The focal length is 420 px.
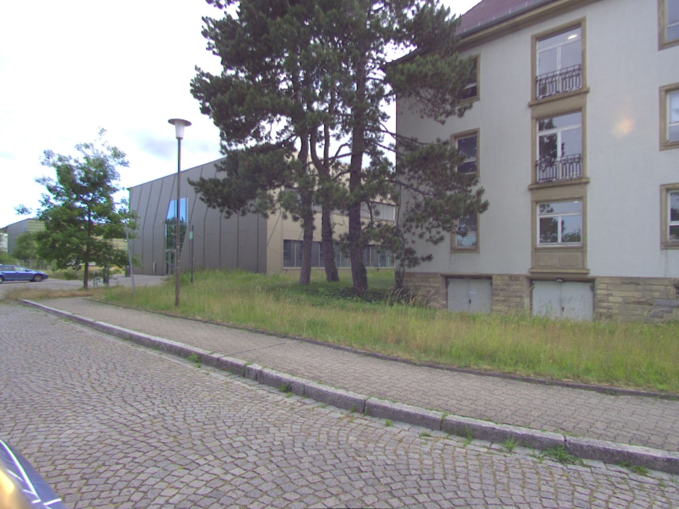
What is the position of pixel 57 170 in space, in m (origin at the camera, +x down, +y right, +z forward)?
(-3.87, -13.31, 20.44)

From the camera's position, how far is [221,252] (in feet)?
117

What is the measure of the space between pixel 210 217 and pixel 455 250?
24.0 metres

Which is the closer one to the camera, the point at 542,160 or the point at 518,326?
the point at 518,326

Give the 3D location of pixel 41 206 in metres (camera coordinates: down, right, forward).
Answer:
(-2.17, -13.87, 20.25)

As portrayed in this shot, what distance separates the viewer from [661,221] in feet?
47.9

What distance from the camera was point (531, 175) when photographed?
17.8 meters

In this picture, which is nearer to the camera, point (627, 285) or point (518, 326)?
point (518, 326)

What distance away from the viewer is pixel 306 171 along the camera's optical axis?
50.5 feet

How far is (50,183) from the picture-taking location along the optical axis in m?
21.2

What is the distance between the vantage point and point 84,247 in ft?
71.2

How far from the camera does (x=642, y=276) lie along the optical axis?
589 inches

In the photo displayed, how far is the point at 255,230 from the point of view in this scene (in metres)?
32.2

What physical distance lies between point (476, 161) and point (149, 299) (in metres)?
17.8

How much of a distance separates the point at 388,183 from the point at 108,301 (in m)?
10.7

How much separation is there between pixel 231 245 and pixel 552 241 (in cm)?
2453

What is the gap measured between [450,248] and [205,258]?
79.6ft

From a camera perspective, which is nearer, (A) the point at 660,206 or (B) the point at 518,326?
(B) the point at 518,326

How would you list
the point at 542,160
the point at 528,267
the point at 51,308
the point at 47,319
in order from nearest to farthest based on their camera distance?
the point at 47,319 → the point at 51,308 → the point at 528,267 → the point at 542,160

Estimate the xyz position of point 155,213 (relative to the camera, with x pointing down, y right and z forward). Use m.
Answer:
(-4.21, -19.27, 45.17)

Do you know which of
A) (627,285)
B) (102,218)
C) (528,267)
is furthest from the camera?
(102,218)

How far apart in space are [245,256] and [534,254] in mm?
22144

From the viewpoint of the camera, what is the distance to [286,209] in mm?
13865
